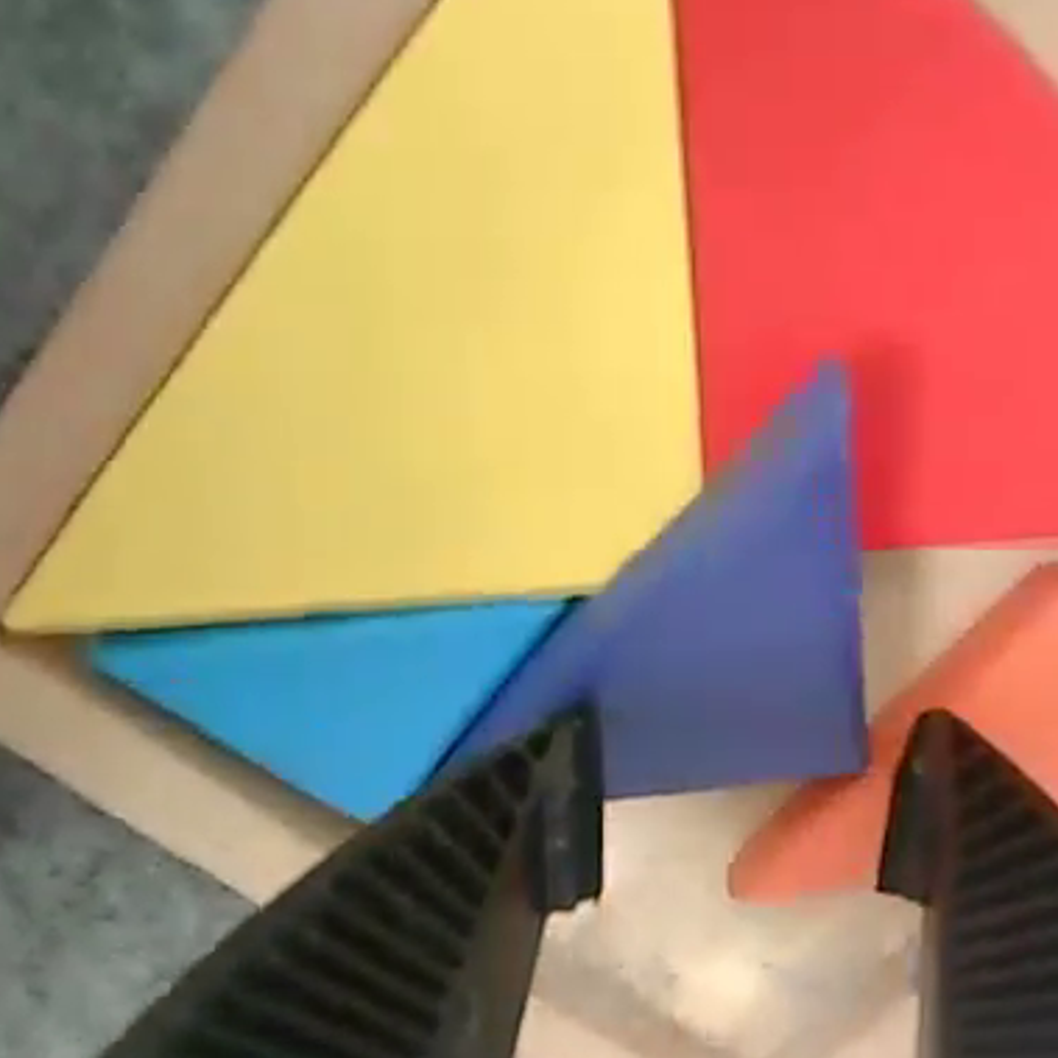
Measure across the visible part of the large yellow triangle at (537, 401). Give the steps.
Real span ≈ 4.7 cm
Edges: (282, 219), (681, 504)
Span in pixels = √((681 - 282)² + (504 - 219)²) = 490 px
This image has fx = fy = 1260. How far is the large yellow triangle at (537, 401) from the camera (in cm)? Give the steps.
Distance from the camera = focal length · real span / span in pixels = 1260 · 4.7 / 490 = 12.1 cm
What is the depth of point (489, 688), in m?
0.139
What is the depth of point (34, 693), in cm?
14.0
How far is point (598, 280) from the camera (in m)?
0.121
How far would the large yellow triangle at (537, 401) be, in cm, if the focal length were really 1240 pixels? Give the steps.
Distance from the camera = focal length · real span / span in pixels = 1240 · 4.7 / 490 = 11.9 cm
